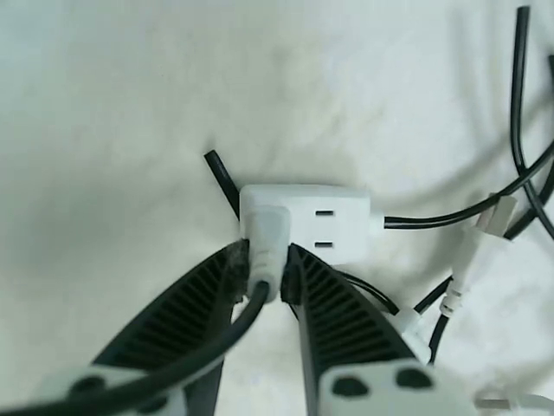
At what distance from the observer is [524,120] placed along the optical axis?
16.2 cm

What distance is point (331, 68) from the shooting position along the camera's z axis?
156mm

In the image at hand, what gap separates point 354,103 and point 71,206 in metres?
0.123

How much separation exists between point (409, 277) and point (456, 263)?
0.020 metres

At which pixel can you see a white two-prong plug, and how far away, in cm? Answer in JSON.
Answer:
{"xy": [267, 243], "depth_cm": 12.7}

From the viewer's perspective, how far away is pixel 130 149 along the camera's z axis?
0.524 feet

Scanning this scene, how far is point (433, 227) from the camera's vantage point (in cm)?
16.7

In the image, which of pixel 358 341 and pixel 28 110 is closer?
pixel 358 341

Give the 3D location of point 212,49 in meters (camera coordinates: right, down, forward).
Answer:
(-0.023, -0.059, 0.154)

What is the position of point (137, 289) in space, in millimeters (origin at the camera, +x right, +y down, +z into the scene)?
(-59, 38, 172)

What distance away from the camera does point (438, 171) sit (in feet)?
0.543

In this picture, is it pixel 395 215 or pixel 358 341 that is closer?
pixel 358 341

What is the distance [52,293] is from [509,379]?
21.5cm

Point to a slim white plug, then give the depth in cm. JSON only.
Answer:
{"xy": [466, 256], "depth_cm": 16.6}

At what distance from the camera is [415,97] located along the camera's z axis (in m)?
0.159

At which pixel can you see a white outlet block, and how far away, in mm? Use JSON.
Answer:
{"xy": [305, 224], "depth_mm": 155}

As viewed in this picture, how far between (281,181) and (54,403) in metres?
0.114

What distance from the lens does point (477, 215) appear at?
0.170 m

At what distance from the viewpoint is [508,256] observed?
17.5cm

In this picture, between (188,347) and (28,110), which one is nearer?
(188,347)
